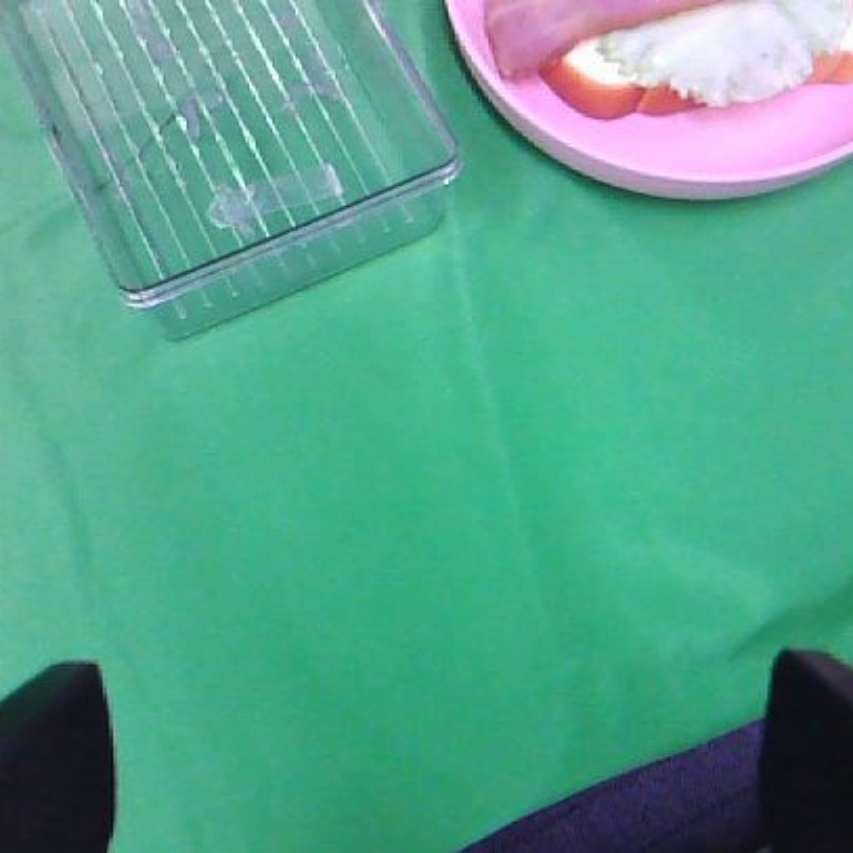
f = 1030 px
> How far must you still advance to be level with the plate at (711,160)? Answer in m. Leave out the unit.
0.340
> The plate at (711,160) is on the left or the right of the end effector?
right
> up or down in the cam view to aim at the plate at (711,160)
up
